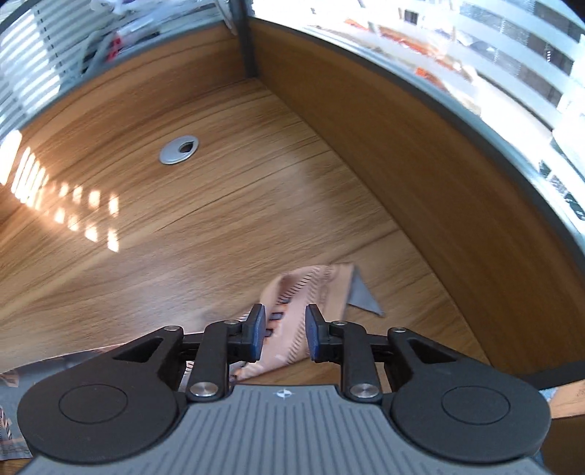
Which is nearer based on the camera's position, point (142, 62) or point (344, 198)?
point (344, 198)

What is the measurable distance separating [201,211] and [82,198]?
23.9 centimetres

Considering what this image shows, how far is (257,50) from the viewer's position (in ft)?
1.27

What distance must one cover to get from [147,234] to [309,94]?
0.26 meters

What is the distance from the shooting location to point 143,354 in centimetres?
7.4

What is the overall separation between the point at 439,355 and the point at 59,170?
63.4 cm

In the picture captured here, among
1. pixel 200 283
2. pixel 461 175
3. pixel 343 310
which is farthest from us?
pixel 200 283

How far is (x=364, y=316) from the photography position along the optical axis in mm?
213

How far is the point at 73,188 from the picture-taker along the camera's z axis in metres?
0.36

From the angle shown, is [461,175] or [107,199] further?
[107,199]

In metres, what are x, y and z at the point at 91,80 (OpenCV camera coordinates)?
(-0.338, -0.283, 0.318)

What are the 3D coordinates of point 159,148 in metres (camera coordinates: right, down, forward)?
(-0.195, -0.148, 0.371)

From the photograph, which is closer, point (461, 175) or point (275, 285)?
point (461, 175)

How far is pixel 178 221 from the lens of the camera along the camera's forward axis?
0.942 feet

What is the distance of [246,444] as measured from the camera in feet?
0.13

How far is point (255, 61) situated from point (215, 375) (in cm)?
52.1

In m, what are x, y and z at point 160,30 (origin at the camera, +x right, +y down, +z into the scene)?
(-0.218, -0.369, 0.324)

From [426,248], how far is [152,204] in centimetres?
30.9

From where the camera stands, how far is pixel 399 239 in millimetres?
247

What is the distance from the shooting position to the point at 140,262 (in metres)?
0.27

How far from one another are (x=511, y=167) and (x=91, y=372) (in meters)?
0.20

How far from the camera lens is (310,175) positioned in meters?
0.30

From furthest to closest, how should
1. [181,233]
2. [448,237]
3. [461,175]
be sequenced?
1. [181,233]
2. [448,237]
3. [461,175]
